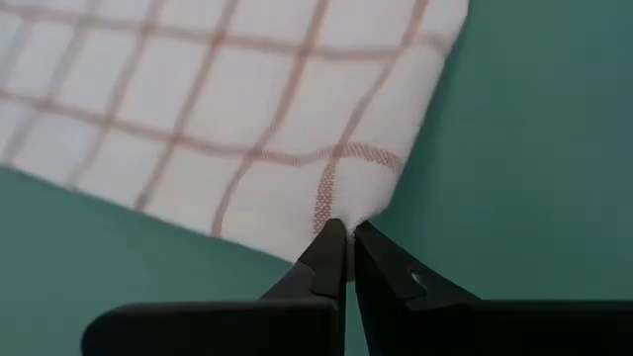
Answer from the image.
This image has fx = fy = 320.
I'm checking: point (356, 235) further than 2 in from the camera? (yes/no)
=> Yes.
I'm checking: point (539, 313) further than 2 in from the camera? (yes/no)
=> No.
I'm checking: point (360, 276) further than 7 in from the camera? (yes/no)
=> No.
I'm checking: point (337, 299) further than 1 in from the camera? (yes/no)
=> Yes.
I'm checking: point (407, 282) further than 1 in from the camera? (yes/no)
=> Yes.
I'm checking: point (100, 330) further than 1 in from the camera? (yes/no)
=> Yes.
